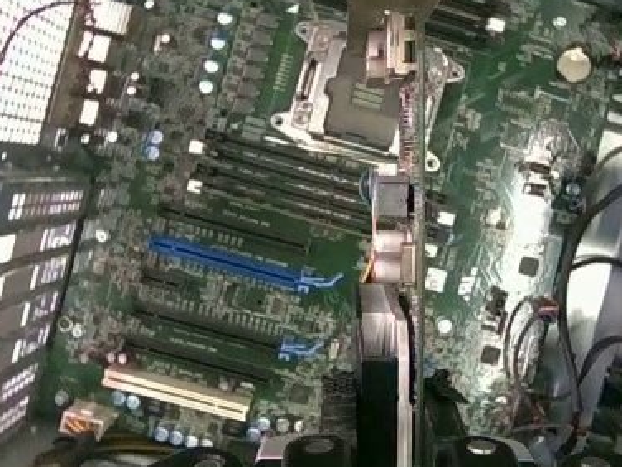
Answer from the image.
closer to viewer the green motherboard @ <229, 209> vs the gpu @ <389, 322>: gpu
depth to pixel <505, 298> (inches): 15.2
depth to pixel <220, 404> (inches): 15.4
extra camera distance pixel <561, 116> compared to pixel <23, 27> (inches): 3.0
front-most of pixel <288, 100>, pixel <28, 60>: pixel <28, 60>
